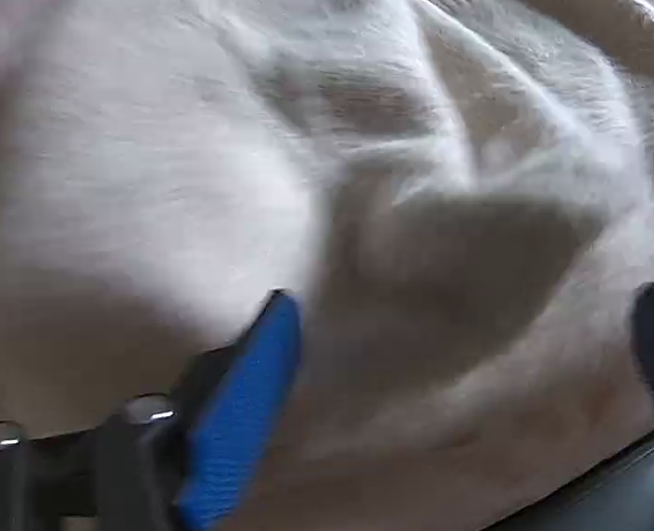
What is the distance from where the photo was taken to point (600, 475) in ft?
0.64

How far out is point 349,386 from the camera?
190 millimetres

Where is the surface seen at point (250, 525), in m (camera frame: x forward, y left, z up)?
(0.197, 0.033, -0.098)

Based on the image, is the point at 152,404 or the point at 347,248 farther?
the point at 347,248

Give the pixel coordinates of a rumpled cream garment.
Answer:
(374, 133)

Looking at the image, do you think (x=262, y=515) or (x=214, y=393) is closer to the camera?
(x=214, y=393)

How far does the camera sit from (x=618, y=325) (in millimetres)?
194

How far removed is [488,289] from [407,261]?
0.096 feet

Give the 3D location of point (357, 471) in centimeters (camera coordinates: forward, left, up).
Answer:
(19.6, -0.7, -7.4)

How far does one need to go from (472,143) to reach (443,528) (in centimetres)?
15.2

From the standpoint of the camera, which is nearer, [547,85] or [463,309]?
[463,309]

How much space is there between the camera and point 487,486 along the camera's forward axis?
19.7cm

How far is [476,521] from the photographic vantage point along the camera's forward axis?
0.640ft

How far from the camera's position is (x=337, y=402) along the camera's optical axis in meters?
0.19

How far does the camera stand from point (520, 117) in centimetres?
21.7

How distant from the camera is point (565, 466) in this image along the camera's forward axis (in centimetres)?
20.0

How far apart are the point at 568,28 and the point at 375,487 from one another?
0.764ft

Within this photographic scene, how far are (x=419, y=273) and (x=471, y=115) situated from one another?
7.8 cm
